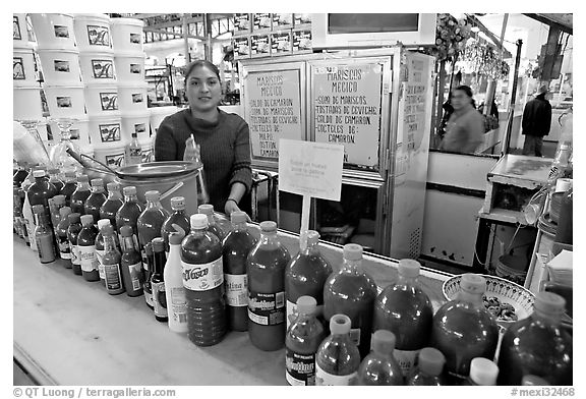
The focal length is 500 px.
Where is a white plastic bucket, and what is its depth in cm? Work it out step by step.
Position in the image: (54, 31)
Endpoints: (28, 14), (76, 46)
Apparent span = √((76 - 28)² + (46 - 14)²) = 58 px
Real span ≈ 29.8 cm
Depth = focal length · real span / apparent span = 500 · 29.8 / 58 = 256.9 cm
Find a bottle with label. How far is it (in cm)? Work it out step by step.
Position in the image: (203, 284)
Endpoints: (198, 214), (208, 345)
Apparent span = √((208 - 198)² + (345 - 214)²) = 131 px
Real span ≈ 32.7 cm
Depth = focal length · real span / apparent span = 500 · 32.7 / 131 = 124.8 cm
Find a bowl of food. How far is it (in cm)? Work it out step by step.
Position in the image: (497, 298)
Endpoints: (444, 283), (532, 308)
Apparent span = √((532 - 444)² + (308 - 283)²) = 91 px
Real span ≈ 23.4 cm
Depth = focal length · real span / apparent span = 500 · 23.4 / 91 = 128.6 cm
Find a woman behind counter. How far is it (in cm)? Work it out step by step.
Position in the image: (210, 137)
Endpoints: (185, 70), (232, 211)
Apparent span = √((232 - 185)² + (211 - 70)²) = 149 px
Real span ≈ 70.2 cm
Depth = focal length · real span / apparent span = 500 · 70.2 / 149 = 235.6 cm
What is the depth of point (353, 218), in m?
3.242
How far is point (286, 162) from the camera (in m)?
1.467
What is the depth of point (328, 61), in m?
2.818
